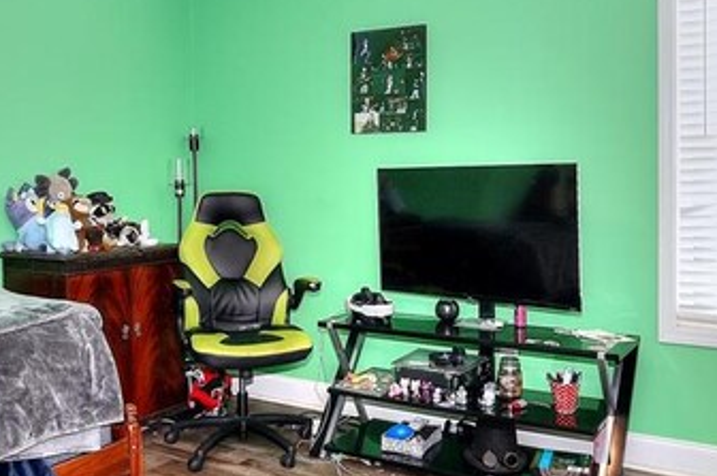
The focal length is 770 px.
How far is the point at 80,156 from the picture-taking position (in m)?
4.00

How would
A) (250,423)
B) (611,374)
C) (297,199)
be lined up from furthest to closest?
1. (297,199)
2. (250,423)
3. (611,374)

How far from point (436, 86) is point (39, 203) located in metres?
2.07

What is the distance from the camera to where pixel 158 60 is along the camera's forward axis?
176 inches

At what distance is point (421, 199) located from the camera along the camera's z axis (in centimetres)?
377

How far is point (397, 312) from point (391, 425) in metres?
0.57

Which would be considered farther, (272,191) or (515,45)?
(272,191)

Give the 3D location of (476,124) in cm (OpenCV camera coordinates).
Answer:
(57, -56, 381)

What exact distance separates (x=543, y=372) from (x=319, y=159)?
162cm

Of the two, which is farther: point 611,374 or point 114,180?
point 114,180

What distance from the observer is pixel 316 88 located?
4.25 metres

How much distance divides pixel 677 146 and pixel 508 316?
1.06 m

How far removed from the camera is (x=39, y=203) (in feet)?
12.0

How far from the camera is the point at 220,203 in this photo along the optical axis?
12.9 feet

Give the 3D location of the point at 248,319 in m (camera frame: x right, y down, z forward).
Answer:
(-0.58, 0.42, 3.98)

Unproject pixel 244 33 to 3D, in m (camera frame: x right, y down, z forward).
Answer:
(-0.68, -1.23, 4.47)

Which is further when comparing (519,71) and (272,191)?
(272,191)

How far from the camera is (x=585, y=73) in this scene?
3.54m

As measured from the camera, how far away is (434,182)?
3.73 meters

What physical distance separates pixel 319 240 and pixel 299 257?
0.17 metres

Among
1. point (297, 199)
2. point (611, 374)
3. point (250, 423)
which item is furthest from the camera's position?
point (297, 199)

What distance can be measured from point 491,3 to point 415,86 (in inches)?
21.4

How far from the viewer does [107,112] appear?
4.14 meters
